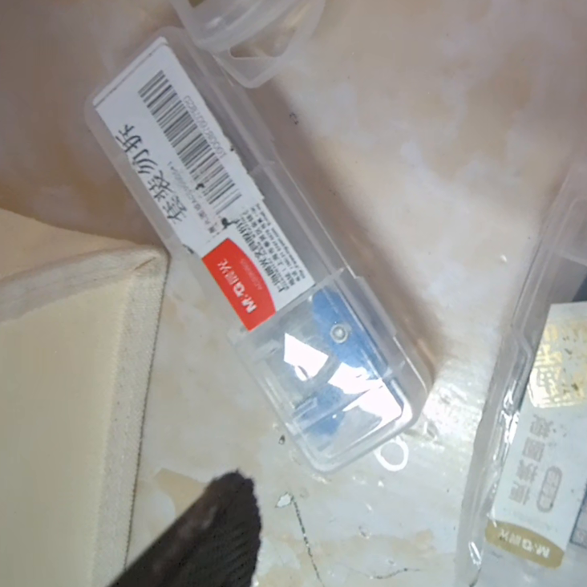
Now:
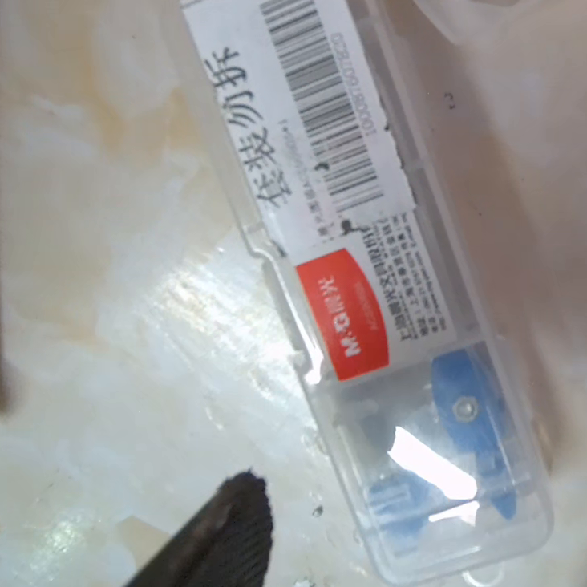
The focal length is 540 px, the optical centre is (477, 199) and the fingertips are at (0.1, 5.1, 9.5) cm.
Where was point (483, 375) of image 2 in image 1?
[342, 305]
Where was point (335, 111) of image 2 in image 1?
[198, 147]
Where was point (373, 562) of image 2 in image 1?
[306, 459]
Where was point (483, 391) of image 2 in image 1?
[346, 317]
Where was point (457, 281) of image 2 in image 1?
[306, 242]
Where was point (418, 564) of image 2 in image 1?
[334, 452]
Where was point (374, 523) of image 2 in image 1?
[298, 429]
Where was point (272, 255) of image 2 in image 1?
[185, 254]
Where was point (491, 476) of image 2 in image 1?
[372, 380]
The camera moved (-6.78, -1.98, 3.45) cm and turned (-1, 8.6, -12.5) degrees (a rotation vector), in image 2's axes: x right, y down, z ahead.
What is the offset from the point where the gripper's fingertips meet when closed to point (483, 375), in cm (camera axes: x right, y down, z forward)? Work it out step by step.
Same point in image 1: (342, 305)
Lens distortion: small
Without the rotation = (342, 305) rotated by (1, -8.6, 12.5) degrees = (233, 258)
Parallax in x = 233 - 483 = -250 px
Pixels from centre = 233 - 477 = -244 px
Depth = (focal length * move right - pixels from centre * move ahead) / parallax = (540 * (-6.78) - (-244) * 3.45) / (-250) = (-3661.2 - (-841.8)) / (-250) = -2819.4 / (-250) = 11.3 cm
Right of the camera ≈ 0.1 cm
Down from the camera ≈ 3.4 cm
From the fingertips = (right, down, depth) - fingertips = (0.1, 3.4, 11.3) - (0.1, 5.1, 9.5) = (0.0, -1.7, 1.8) cm
Would closing now pinch that exact spot? no
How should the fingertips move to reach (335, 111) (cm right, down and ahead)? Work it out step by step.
Same point in image 1: (198, 147)
Lens distortion: small
Without the rotation = (198, 147) rotated by (1, -8.6, 12.5) degrees = (107, 58)
Parallax in x = 107 - 335 = -228 px
Pixels from centre = 107 - 477 = -370 px
Depth = (focal length * move right - pixels from centre * move ahead) / parallax = (540 * (-6.78) - (-370) * 3.45) / (-228) = (-3661.2 - (-1276.5)) / (-228) = -2384.7 / (-228) = 10.5 cm
Right of the camera = (x - centre x) * depth / focal length = (335 - 477) * 10.5 / 540 = -2.8 cm
Down from the camera = (y - centre y) * depth / focal length = (111 - 199) * 10.5 / 540 = -1.7 cm
From the fingertips = (right, down, depth) - fingertips = (-2.8, -1.7, 10.5) - (0.1, 5.1, 9.5) = (-2.9, -6.8, 1.0) cm
Would closing now pinch that exact spot? no
